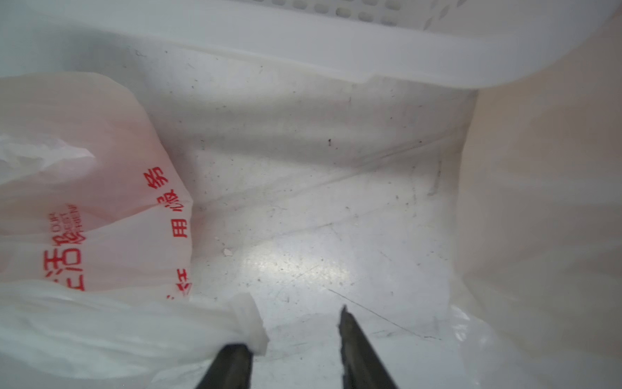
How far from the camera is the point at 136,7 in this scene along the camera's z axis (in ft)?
0.281

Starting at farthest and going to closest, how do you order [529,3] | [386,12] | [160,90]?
[160,90]
[386,12]
[529,3]

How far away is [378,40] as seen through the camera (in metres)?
0.079

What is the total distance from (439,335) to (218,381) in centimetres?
19.7

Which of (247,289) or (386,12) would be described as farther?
(247,289)

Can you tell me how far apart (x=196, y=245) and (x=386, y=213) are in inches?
6.65

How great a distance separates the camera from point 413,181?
0.181 meters

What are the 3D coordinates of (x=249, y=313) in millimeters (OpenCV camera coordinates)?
(-24, 42, 88)

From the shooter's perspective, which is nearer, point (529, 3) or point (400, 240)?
point (529, 3)

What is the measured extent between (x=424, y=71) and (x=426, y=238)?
13.7 centimetres

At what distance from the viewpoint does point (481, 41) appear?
7.6cm

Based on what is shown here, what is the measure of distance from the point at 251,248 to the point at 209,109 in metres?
0.117

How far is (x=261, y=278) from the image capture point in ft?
0.688

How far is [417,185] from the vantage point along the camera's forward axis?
7.13 inches

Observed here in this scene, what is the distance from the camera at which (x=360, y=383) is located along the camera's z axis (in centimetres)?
6.8

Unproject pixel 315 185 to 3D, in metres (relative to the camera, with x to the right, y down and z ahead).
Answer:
(0.002, -0.007, 0.190)

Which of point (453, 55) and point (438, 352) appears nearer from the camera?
point (453, 55)

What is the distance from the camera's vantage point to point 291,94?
18.1 cm

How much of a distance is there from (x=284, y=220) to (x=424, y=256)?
4.48 inches

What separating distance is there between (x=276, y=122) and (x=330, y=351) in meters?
0.191

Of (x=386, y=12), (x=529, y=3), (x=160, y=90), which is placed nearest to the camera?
(x=529, y=3)

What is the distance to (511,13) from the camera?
0.079 meters

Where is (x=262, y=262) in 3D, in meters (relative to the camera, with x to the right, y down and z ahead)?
(-0.044, 0.056, 0.207)
